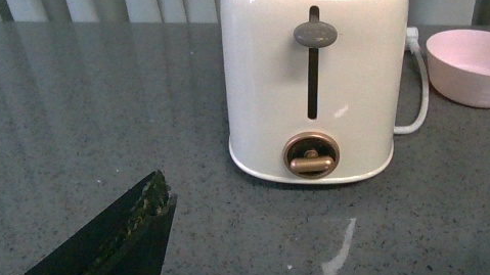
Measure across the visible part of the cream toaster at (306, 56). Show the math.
True size ≈ 12.0 cm
Edge pixels: (224, 56), (402, 56)
Size in the image = 402 − 224 = 178 px
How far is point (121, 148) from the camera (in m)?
0.367
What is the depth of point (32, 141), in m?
0.377
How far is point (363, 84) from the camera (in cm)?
27.0
